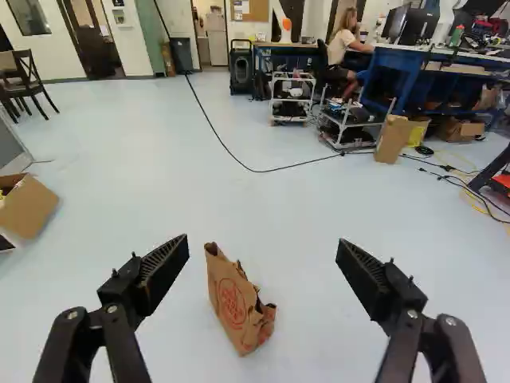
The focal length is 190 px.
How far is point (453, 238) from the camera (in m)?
1.298
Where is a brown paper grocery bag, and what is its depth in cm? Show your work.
Location: (236, 302)
Edges: (207, 243), (263, 342)
Apparent size = sqrt((263 - 207)^2 + (342 - 243)^2) = 114 px
Actual size: about 47.7 cm
Depth = focal length * actual size / apparent size = 190 * 47.7 / 114 = 79.5 cm
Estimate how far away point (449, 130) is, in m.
2.527
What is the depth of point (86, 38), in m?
4.854
